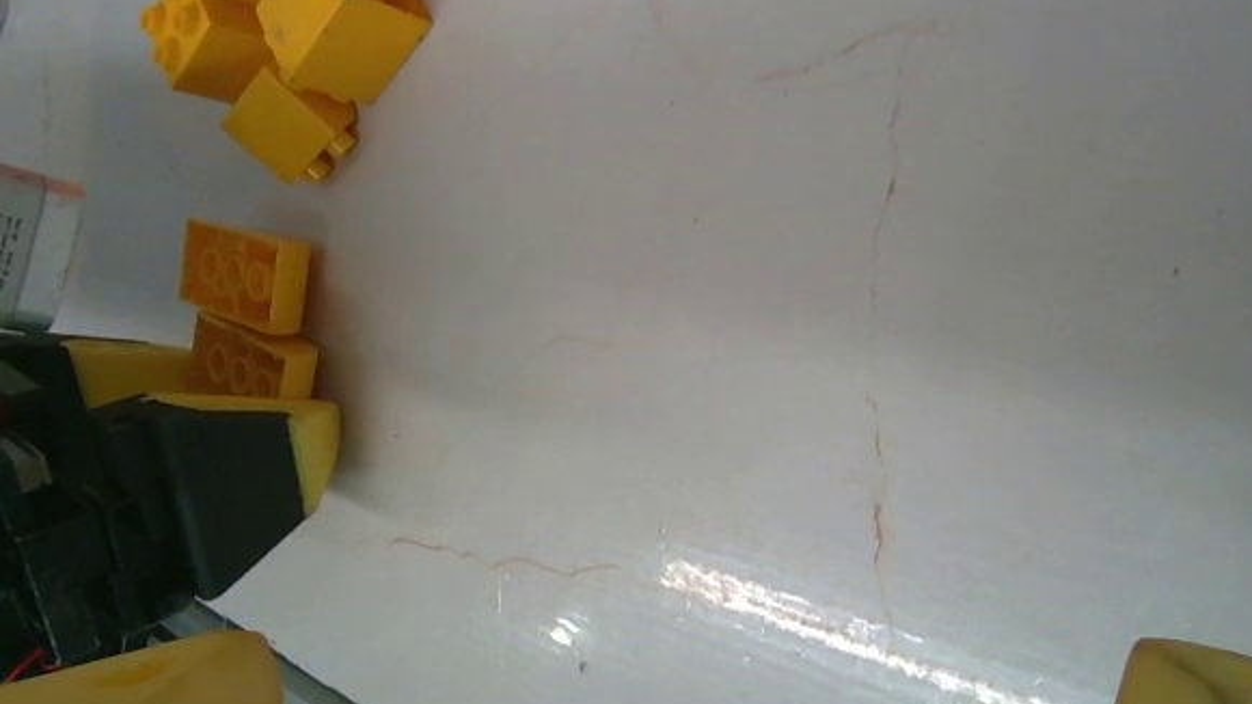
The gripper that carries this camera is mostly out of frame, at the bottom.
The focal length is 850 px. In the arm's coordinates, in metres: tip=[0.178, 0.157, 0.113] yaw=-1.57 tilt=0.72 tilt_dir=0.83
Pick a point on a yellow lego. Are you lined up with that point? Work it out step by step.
Yellow lego: at (208, 37)
Where the gripper would land, going straight down: (960, 531)
Gap right in the picture ≈ -0.235 m
Gap up in the picture ≈ 0.142 m
Picture right, in the arm's axes = (cos(yaw), sin(yaw)) = (cos(-1.57), sin(-1.57)) = (0.001, -1.000)
Picture up, in the arm's axes = (-sin(yaw), cos(yaw)) = (1.000, 0.001)
Move = gap right · picture right + gap up · picture up = -0.235 · (0.001, -1.000) + 0.142 · (1.000, 0.001) = (0.142, 0.235) m
Target = tip + move = (0.178, 0.157) + (0.142, 0.235) = (0.320, 0.392) m
Length of the move = √(0.142² + 0.235²) = 0.275 m
Lined up (within 0.02 m)? 0.275 ≥ 0.02, so no
